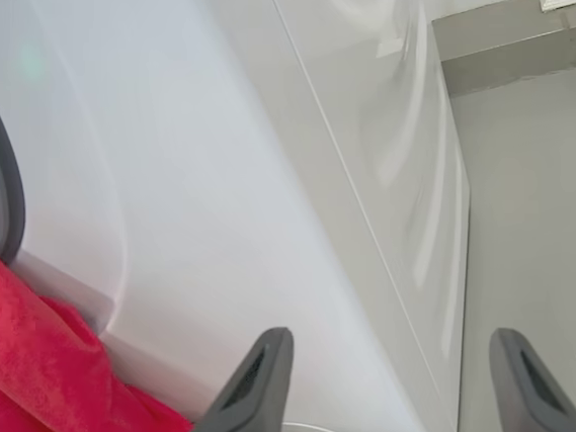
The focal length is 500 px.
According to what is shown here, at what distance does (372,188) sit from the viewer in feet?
1.024

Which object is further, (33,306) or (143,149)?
(33,306)

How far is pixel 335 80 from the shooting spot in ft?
0.932

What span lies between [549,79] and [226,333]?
87.1cm

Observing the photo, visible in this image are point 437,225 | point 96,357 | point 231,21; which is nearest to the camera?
point 231,21

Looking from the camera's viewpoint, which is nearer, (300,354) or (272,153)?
(272,153)

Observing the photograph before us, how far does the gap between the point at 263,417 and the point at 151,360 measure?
0.296 meters

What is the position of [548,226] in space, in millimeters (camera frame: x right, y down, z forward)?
(332, 8, 607)

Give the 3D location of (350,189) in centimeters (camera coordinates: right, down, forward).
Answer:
(3.5, -1.5, 28.0)

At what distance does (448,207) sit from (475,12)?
752 mm

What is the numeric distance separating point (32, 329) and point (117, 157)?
0.146 meters

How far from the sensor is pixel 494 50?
0.940m

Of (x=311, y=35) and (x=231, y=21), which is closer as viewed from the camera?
(x=231, y=21)

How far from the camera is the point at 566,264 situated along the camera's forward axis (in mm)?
544

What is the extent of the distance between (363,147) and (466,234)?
0.377 meters

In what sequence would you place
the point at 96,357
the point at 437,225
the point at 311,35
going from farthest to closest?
the point at 437,225
the point at 96,357
the point at 311,35

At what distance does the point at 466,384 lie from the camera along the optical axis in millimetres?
471

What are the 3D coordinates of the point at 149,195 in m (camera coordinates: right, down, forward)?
(-0.064, -0.009, 0.257)

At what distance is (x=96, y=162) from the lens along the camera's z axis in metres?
0.258

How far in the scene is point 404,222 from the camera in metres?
0.367

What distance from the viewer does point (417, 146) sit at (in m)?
0.440

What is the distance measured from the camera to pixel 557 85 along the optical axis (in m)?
0.885

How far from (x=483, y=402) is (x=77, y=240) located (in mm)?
372
